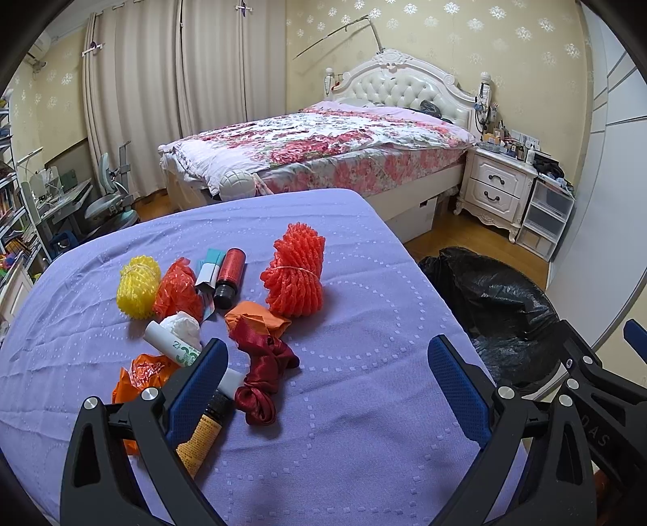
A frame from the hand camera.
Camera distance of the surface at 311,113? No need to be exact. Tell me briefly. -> Somewhere near 2035 millimetres.
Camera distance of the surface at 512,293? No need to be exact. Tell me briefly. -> Somewhere near 356 millimetres.
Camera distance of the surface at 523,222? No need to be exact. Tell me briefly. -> Somewhere near 1325 millimetres.
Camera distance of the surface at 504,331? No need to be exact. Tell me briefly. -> Somewhere near 352 millimetres.
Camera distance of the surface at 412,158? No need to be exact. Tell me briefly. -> Somewhere near 1022 millimetres.
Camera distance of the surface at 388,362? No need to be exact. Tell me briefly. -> Somewhere near 177 millimetres.
